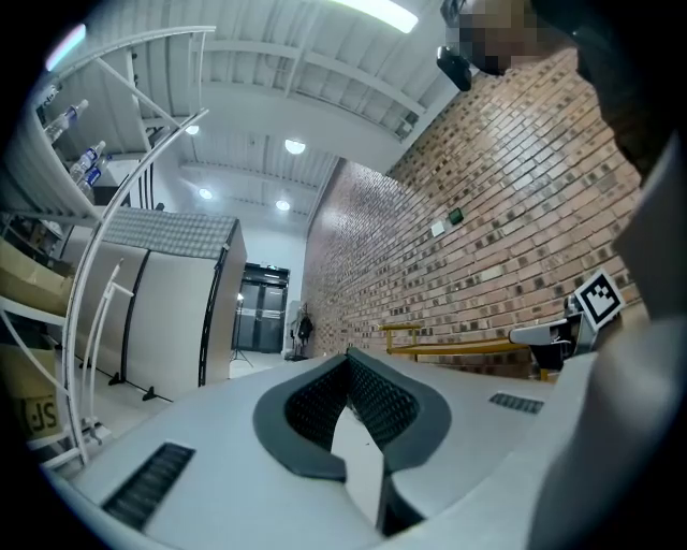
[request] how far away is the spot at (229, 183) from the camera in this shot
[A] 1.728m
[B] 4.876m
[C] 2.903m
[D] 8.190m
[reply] [B] 4.876m
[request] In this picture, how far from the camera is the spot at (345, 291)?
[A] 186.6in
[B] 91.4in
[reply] [B] 91.4in
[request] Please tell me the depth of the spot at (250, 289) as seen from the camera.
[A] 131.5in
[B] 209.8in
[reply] [B] 209.8in
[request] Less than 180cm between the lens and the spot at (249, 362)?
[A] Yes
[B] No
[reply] [B] No
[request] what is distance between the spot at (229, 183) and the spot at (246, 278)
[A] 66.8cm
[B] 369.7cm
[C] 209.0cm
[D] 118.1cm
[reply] [B] 369.7cm
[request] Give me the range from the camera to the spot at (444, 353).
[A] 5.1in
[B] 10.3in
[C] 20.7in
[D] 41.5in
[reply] [C] 20.7in
